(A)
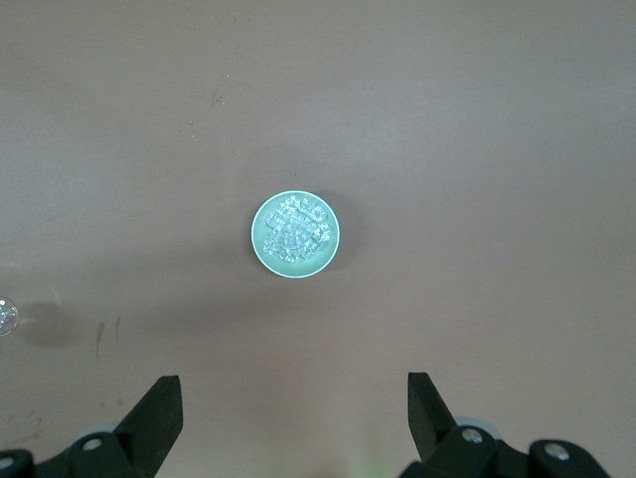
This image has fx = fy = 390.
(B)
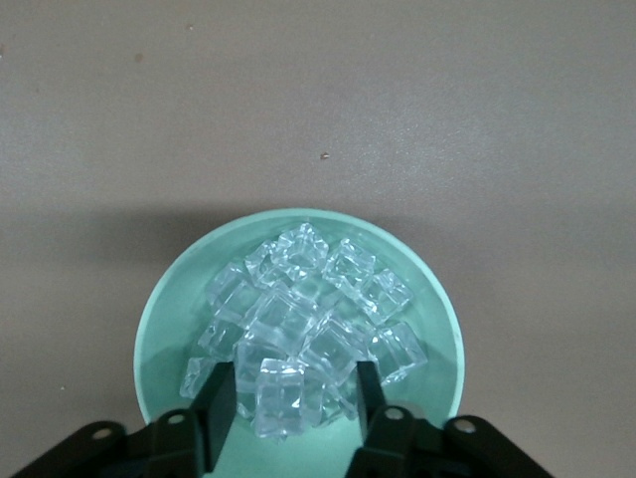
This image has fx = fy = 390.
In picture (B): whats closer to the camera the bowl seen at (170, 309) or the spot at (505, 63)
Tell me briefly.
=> The bowl seen at (170, 309) is the nearer one.
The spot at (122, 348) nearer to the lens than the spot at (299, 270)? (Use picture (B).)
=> nope
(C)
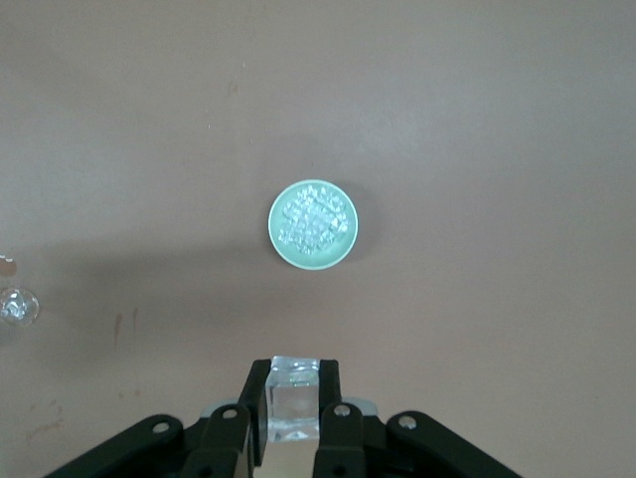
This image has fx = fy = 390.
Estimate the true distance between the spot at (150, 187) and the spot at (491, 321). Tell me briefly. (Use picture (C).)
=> Around 60.7 cm, point to point.
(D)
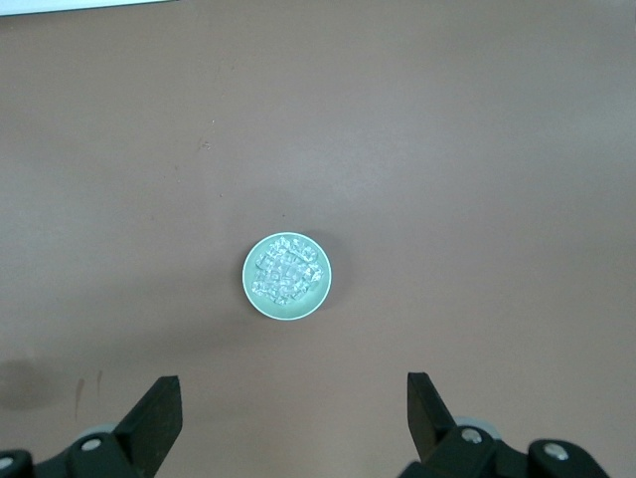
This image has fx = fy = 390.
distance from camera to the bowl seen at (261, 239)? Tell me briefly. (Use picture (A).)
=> 60.4 cm from the camera.
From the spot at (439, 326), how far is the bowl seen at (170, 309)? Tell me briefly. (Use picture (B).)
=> Somewhere around 11.5 cm.
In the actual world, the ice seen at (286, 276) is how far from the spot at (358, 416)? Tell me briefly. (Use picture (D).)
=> I'd say 27.9 cm.
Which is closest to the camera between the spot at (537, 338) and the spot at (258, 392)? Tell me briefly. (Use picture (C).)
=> The spot at (258, 392), by the look of it.
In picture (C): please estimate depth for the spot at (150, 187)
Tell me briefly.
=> That's 62.6 cm.
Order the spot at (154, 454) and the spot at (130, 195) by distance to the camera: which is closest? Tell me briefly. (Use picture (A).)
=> I'd say the spot at (154, 454).
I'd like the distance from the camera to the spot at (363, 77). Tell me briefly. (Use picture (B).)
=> Depth: 19.2 cm.
